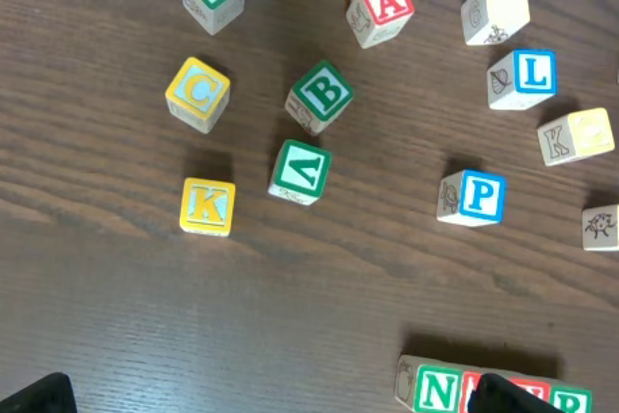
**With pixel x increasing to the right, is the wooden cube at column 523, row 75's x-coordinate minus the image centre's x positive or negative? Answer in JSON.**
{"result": "positive"}

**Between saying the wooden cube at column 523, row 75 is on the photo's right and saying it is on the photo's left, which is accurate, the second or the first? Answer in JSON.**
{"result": "the first"}

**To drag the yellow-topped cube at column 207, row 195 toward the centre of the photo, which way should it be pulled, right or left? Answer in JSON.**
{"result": "right"}

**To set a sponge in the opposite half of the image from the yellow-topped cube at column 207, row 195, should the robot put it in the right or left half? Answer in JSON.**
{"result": "right"}

